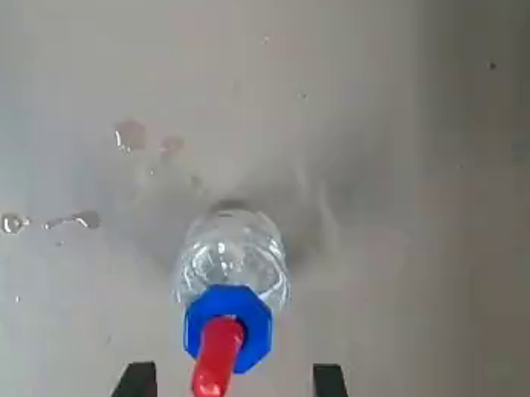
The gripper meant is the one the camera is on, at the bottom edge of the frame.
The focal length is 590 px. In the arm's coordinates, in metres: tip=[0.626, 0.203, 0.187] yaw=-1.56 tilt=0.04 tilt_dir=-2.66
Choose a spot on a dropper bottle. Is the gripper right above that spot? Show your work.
Dropper bottle: pixel (234, 272)
Going straight down, the gripper lands at: (244, 290)
Gap right in the image: about -0.005 m
Gap up in the image: about 0.001 m
Image right, in the arm's axes = (cos(yaw), sin(yaw)) = (cos(-1.56), sin(-1.56)) = (0.011, -1.000)
Image up, in the arm's axes = (-sin(yaw), cos(yaw)) = (1.000, 0.011)
Move = gap right * image right + gap up * image up = -0.005 * (0.011, -1.000) + 0.001 * (1.000, 0.011) = (0.001, 0.005) m
New position = tip + move = (0.626, 0.203) + (0.001, 0.005) = (0.627, 0.208) m
Length of the move = sqrt(0.001^2 + 0.005^2) = 0.005 m
Lined up (within 0.02 m)? 0.005 < 0.02, so yes
